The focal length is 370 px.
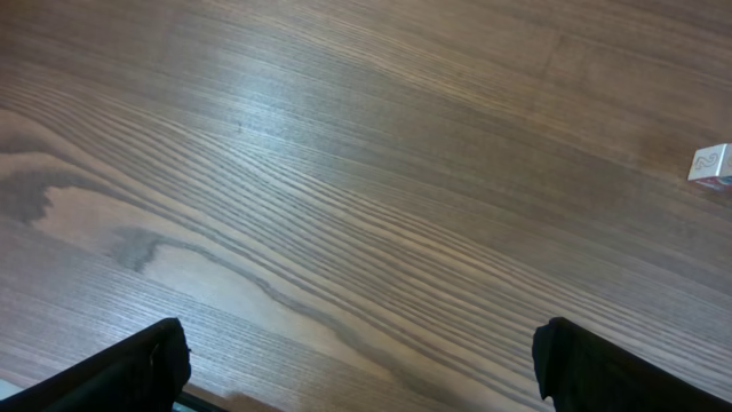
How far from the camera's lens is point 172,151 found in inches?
14.53

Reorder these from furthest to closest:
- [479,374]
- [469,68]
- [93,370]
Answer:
1. [469,68]
2. [479,374]
3. [93,370]

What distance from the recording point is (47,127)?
378 mm

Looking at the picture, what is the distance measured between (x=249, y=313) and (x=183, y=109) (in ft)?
0.70

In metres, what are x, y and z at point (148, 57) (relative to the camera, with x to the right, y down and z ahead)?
(-0.226, -0.153, 0.379)

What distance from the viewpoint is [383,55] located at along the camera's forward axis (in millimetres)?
368

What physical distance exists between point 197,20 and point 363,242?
0.28 m

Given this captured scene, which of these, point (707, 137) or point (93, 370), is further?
point (707, 137)

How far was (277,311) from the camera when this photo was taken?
13.81 inches

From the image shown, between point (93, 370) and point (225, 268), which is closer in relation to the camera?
point (93, 370)

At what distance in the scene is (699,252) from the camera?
0.34 m

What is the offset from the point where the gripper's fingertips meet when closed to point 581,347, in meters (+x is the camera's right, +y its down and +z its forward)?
(0.048, -0.003, -0.014)

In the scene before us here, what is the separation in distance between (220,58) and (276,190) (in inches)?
5.84

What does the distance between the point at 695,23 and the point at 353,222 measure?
0.39 meters

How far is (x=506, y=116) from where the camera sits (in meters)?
0.36

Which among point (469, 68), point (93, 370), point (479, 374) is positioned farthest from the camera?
point (469, 68)

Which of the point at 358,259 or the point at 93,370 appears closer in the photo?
the point at 93,370

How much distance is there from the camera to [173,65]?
14.84 inches

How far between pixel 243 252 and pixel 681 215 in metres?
0.41

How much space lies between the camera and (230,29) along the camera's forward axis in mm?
378

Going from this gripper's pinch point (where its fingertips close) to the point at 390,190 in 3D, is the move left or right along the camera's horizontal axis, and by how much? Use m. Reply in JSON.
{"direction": "right", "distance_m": 0.023}

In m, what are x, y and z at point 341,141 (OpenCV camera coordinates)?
(-0.025, -0.064, 0.362)

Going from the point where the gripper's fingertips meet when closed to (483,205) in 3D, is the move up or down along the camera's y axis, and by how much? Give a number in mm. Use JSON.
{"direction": "up", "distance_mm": 35}

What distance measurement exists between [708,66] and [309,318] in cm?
45.2

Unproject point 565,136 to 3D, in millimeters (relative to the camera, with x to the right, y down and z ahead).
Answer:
(190, -67, 354)

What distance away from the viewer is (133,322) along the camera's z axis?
0.36m

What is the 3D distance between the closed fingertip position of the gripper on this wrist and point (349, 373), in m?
0.28
